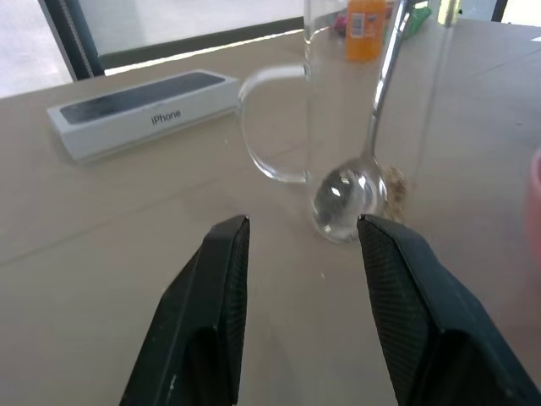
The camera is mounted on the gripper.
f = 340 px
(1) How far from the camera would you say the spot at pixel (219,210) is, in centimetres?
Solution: 23.5 centimetres
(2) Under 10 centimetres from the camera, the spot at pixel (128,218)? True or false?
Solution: false
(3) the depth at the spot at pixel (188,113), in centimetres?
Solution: 33.1 centimetres
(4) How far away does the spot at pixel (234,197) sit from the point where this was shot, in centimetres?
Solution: 24.5 centimetres
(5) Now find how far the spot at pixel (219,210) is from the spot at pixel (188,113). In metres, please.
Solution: 0.142 metres
